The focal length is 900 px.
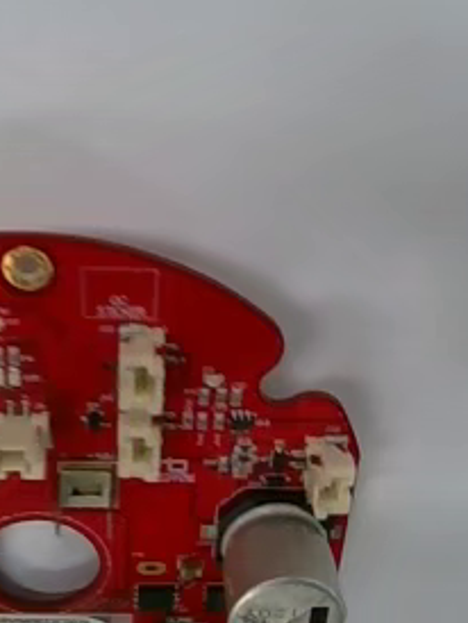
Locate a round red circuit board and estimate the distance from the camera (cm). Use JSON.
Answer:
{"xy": [35, 501], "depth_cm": 12.7}

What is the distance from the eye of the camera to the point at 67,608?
0.139 m

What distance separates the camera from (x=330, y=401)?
0.124 metres

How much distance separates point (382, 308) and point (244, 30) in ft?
0.148

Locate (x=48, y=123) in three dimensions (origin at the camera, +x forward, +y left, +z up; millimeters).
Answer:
(119, 25, 25)

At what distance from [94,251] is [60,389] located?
2.1 centimetres

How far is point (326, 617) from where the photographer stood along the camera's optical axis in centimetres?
12.2

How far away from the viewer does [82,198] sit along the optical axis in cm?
12.2

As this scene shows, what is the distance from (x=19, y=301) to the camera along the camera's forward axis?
11.1cm

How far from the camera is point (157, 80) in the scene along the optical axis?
4.67 inches

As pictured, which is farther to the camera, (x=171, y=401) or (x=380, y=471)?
(x=380, y=471)

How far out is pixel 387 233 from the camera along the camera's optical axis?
130mm

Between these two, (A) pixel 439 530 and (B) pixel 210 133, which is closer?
(B) pixel 210 133

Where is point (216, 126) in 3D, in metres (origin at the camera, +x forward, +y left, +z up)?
(0.122, 0.002, 0.025)

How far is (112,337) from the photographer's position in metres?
0.114

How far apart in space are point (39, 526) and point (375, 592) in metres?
0.057

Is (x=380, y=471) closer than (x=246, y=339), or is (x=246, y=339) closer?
(x=246, y=339)

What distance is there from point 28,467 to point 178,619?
0.041 m
